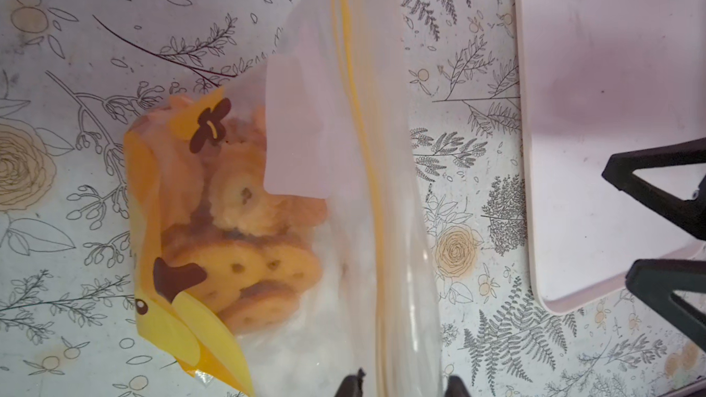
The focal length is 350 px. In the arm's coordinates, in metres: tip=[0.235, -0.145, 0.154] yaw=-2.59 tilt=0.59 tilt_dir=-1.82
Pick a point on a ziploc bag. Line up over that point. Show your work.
Ziploc bag: pixel (284, 279)
Where the gripper would land: (308, 259)
Offset right in the image ~ -0.020 m
Offset up in the image ~ 0.003 m
Image right, in the arm's axes = (cos(yaw), sin(yaw)) = (cos(-2.59), sin(-2.59)) = (-0.852, -0.524)
Image up, in the arm's axes = (-sin(yaw), cos(yaw)) = (0.524, -0.852)
Move = offset right * image right + offset up * image up = -0.020 * (-0.852, -0.524) + 0.003 * (0.524, -0.852) = (0.019, 0.008) m
New position = tip + move = (0.235, -0.145) + (0.019, 0.008) = (0.254, -0.137) m
Length of the move = sqrt(0.019**2 + 0.008**2) = 0.021 m
Lined up before moving (within 0.02 m)? 0.021 >= 0.02, so no
